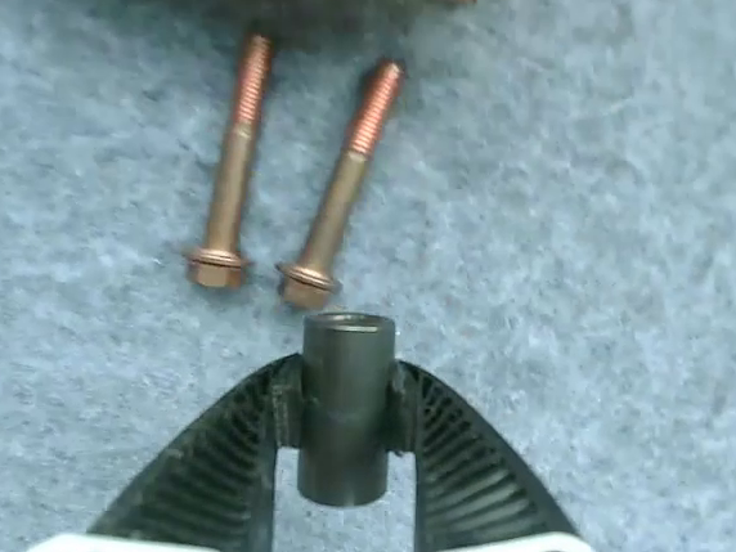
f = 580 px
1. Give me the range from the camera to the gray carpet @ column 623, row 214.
Around 6.9 in.
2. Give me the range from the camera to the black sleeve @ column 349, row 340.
Around 4.5 in.
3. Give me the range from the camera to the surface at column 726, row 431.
Around 7.3 in.
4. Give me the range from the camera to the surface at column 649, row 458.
Around 7.3 in.
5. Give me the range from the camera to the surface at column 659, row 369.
Around 7.2 in.
